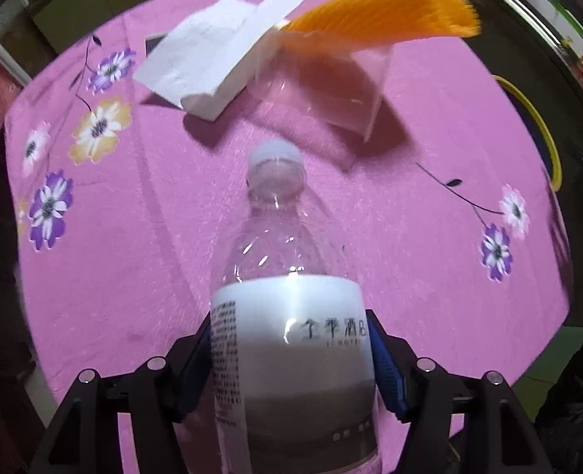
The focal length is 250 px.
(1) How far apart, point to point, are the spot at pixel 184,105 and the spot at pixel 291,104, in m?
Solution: Close to 0.077 m.
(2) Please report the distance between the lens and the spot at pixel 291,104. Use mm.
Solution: It's roughly 171 mm from the lens.
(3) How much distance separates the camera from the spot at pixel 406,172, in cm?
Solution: Close to 16.8 cm.
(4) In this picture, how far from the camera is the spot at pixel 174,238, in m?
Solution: About 0.149 m from the camera.
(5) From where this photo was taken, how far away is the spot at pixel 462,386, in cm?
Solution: Roughly 6.2 cm from the viewpoint.
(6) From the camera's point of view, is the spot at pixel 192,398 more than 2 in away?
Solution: yes
